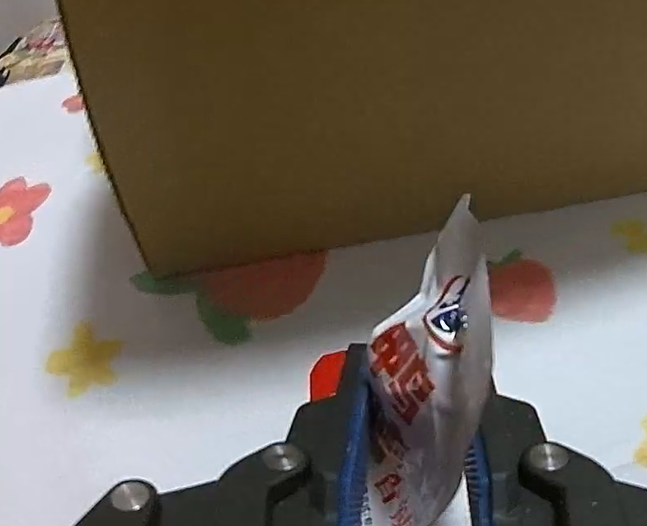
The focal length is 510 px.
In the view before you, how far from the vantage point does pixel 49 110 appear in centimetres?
29.5

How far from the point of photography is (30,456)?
0.147 m

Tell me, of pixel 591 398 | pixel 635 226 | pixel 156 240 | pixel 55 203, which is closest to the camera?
pixel 591 398

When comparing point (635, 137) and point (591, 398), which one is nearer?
point (591, 398)

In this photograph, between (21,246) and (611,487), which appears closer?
(611,487)

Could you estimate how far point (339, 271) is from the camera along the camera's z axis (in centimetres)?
19.6

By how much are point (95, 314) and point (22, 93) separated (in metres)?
0.239

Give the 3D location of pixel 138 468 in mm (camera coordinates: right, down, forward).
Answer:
(-62, 65, 146)

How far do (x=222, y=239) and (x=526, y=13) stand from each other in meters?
0.130

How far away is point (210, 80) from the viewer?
0.135 meters

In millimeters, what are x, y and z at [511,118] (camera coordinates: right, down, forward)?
(65, -51, 165)

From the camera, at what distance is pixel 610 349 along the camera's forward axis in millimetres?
163

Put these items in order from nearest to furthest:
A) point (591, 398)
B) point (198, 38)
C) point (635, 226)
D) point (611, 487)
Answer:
1. point (611, 487)
2. point (198, 38)
3. point (591, 398)
4. point (635, 226)

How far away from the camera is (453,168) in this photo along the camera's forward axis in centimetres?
18.0

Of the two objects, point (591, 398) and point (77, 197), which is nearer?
point (591, 398)

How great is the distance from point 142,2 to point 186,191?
6.7 cm

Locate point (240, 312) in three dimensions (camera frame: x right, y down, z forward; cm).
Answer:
(-3.1, 1.8, 18.5)

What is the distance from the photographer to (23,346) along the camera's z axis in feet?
0.579

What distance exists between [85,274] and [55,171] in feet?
0.284

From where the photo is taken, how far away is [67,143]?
0.876 feet

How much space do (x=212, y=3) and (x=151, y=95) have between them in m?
0.033

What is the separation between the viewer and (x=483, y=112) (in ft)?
0.528
